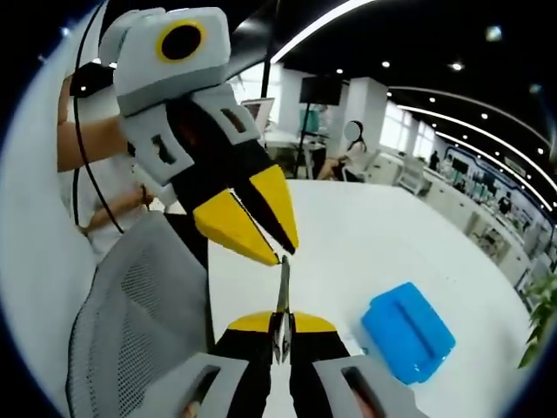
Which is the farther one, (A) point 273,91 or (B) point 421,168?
(A) point 273,91

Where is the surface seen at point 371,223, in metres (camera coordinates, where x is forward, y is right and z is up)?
(0.553, 0.297, 0.002)

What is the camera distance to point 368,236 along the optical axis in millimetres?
486

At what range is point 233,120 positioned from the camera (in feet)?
0.330

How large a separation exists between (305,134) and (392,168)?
1875mm

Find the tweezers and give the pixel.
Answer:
[283, 300]

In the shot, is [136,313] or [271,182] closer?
[271,182]

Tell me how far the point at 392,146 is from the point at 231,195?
581.2cm

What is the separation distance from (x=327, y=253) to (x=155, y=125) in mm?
395

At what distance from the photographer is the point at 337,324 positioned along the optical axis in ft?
0.842

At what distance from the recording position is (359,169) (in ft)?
6.987

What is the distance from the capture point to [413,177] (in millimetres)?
2276

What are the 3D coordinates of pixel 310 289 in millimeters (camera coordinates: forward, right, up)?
(316, 54, -118)

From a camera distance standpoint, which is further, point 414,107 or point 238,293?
point 414,107

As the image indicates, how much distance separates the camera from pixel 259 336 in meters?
0.071

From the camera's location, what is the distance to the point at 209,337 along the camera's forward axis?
0.794 feet

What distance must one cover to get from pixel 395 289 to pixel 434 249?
0.384 metres

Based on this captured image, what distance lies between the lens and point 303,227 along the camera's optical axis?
48.7 cm
